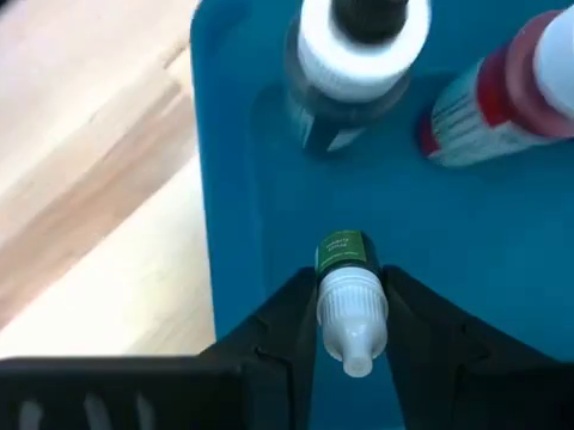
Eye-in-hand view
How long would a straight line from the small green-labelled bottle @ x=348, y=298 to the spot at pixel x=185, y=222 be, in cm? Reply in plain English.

The distance from the small green-labelled bottle @ x=348, y=298 to the spot at pixel x=185, y=222 is 11 cm.

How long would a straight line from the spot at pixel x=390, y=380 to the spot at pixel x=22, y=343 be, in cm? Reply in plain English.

The distance from the spot at pixel x=390, y=380 to the spot at pixel x=22, y=343 is 17 cm.

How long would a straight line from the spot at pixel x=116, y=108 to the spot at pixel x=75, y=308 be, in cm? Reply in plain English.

The distance from the spot at pixel x=116, y=108 to the spot at pixel x=75, y=308 is 9 cm.

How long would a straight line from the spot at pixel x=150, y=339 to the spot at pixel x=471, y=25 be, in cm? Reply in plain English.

The distance from the spot at pixel x=150, y=339 to the spot at pixel x=471, y=25 is 19 cm.

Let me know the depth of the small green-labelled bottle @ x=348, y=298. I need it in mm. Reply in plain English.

The range from the camera to the small green-labelled bottle @ x=348, y=298 is 88 mm.

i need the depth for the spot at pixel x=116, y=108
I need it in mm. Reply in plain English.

The distance between the lens and the spot at pixel x=116, y=108 is 177 mm.

